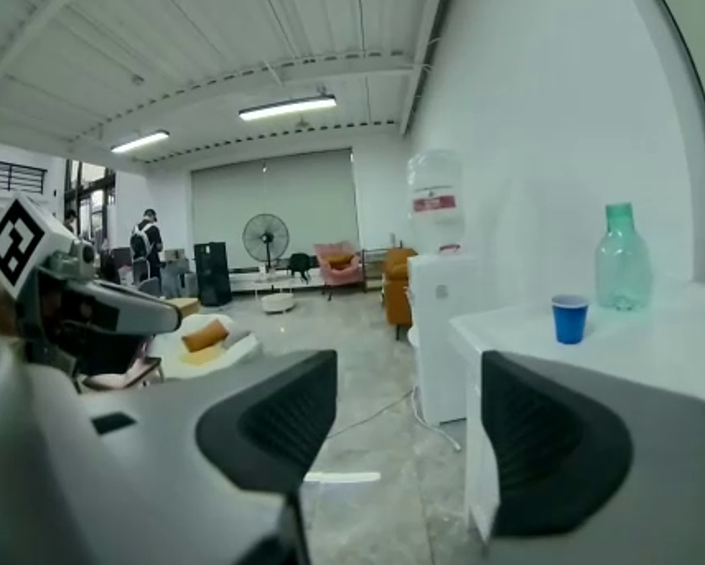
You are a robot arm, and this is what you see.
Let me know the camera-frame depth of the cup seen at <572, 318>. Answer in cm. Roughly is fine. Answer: 32 cm
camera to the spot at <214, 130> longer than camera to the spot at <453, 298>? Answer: Yep
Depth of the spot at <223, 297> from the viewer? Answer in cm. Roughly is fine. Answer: 425 cm
